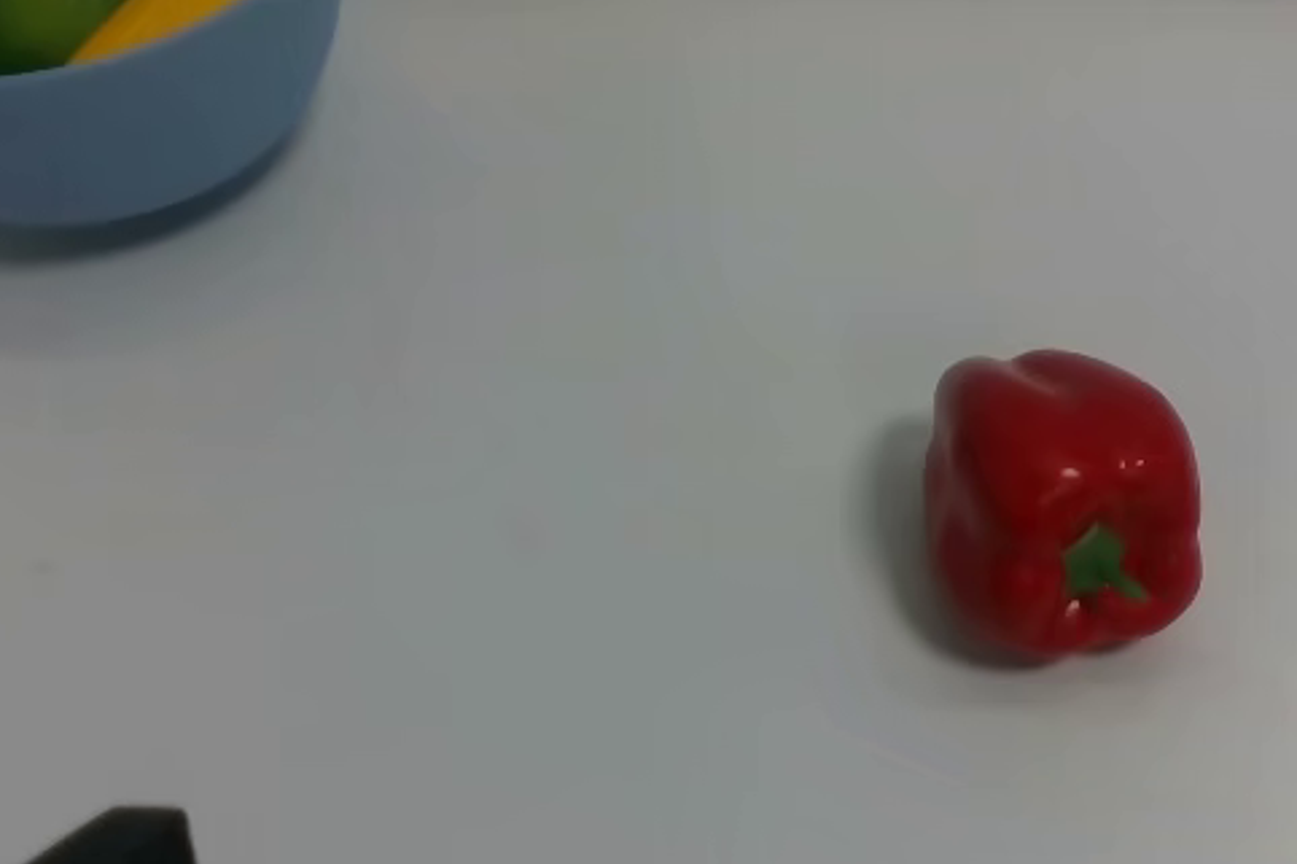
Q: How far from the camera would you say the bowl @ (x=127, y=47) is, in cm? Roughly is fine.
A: About 52 cm
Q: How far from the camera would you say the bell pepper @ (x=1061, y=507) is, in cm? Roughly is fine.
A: About 42 cm
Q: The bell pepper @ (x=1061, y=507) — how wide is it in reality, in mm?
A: About 76 mm
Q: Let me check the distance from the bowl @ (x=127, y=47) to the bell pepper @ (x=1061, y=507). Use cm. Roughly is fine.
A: About 33 cm
